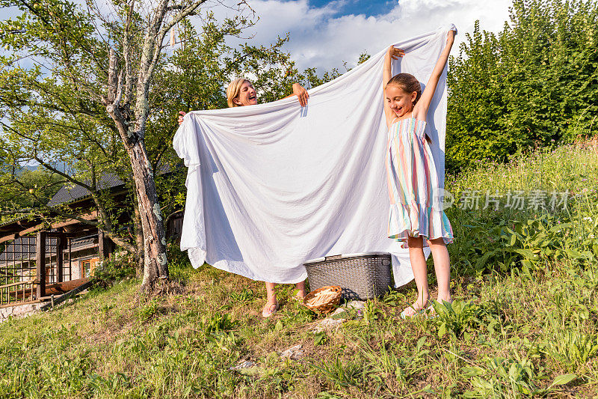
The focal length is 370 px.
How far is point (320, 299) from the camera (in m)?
3.057
